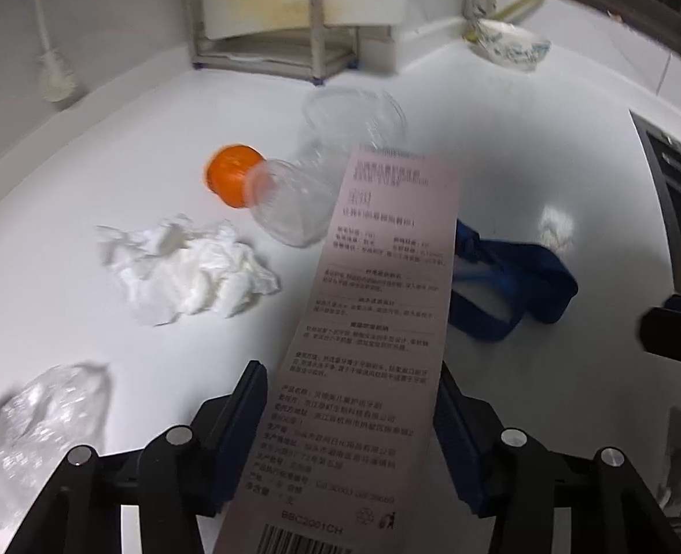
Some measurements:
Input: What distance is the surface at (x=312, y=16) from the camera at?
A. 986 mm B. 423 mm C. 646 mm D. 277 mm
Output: D.
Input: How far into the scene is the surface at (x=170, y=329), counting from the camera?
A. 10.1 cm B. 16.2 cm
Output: B.
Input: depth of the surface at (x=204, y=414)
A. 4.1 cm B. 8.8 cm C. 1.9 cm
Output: B.
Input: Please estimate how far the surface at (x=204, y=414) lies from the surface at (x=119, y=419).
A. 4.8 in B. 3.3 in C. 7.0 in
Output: B.
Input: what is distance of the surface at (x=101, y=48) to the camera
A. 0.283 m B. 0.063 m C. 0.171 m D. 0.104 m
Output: A.
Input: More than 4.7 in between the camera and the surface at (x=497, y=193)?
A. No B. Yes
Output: B.
